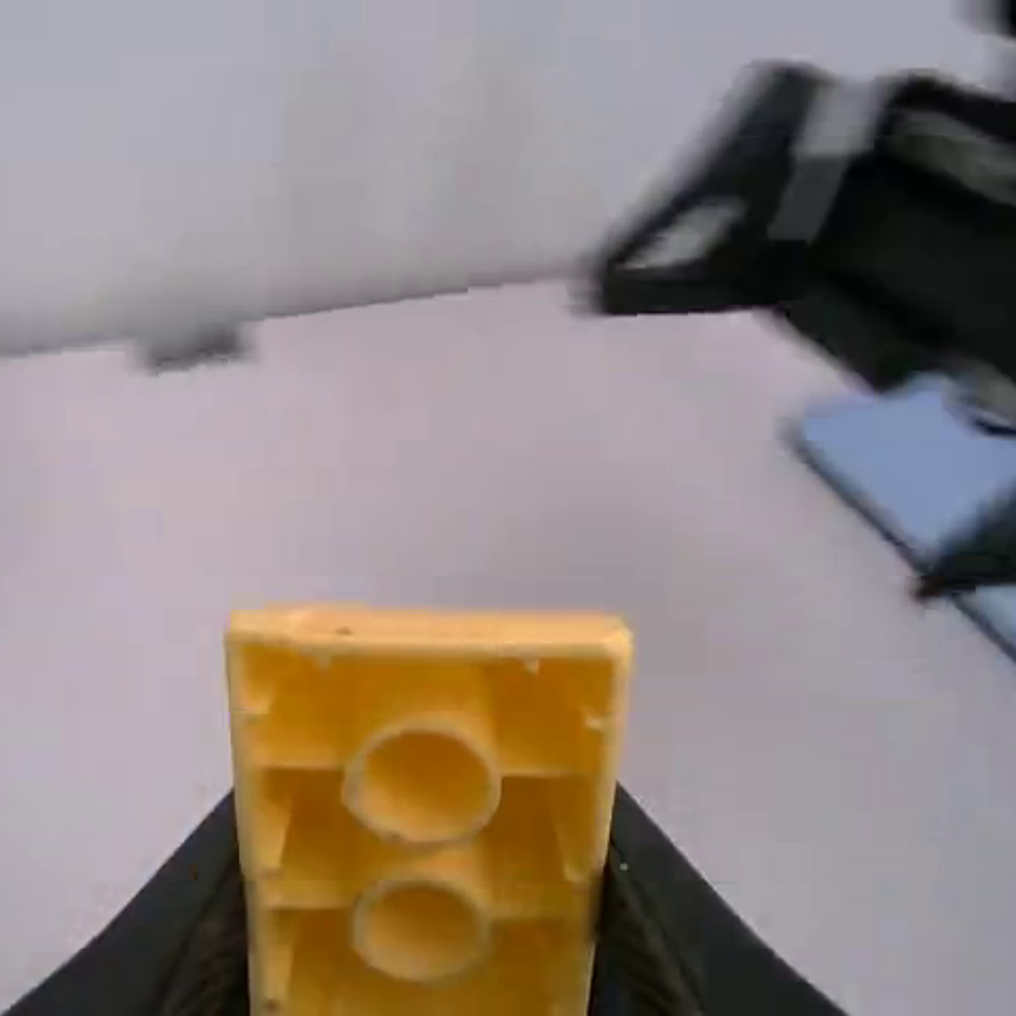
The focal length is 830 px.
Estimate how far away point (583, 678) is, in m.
0.070
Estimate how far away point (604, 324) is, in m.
0.626
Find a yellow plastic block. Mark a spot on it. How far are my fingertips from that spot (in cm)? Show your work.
Where the fingertips would meet: at (422, 816), depth ≈ 9.5 cm
Yellow plastic block: at (426, 868), depth ≈ 7.5 cm
Forward = object depth - fingertip depth = 7.5 - 9.5 = -2.0 cm
Right of the fingertips ≈ 0.0 cm
Down from the fingertips ≈ -0.2 cm
Total distance = sqrt(forward^2 + right^2 + down^2) = sqrt((-2.0)^2 + 0.0^2 + (-0.2)^2) = 2.0 cm
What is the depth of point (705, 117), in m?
0.623
